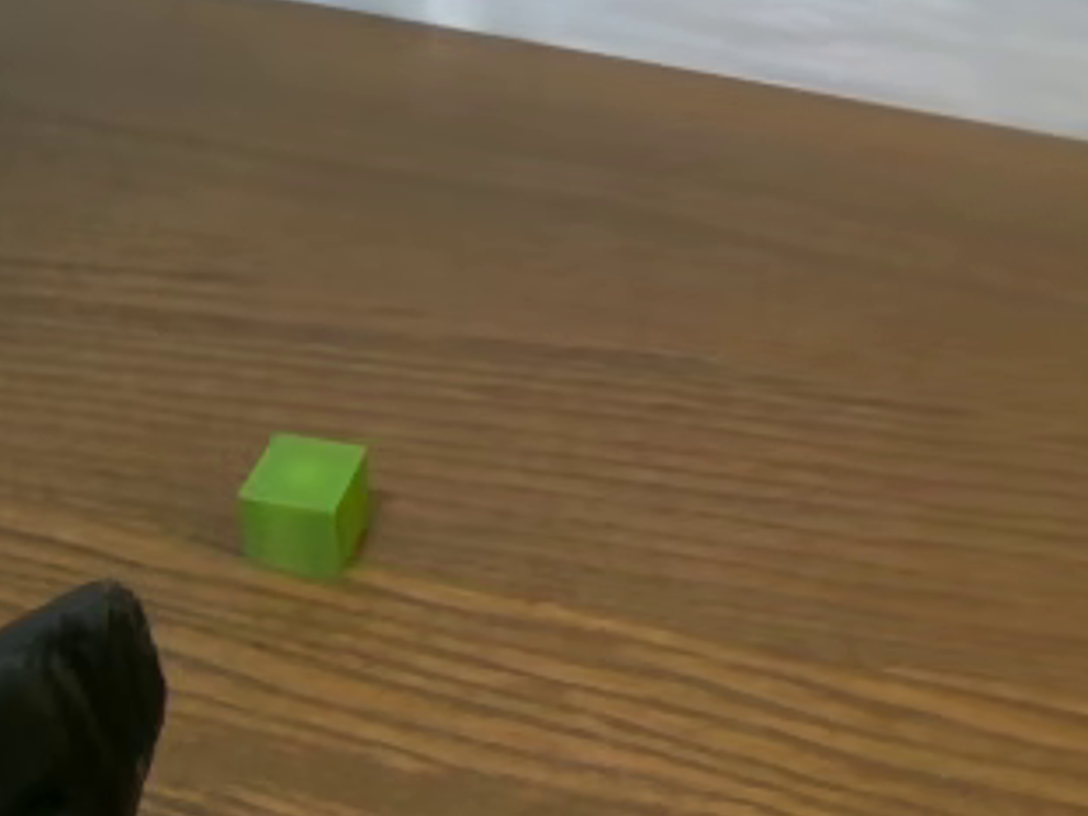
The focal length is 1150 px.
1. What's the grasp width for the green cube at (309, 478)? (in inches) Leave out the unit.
1.2
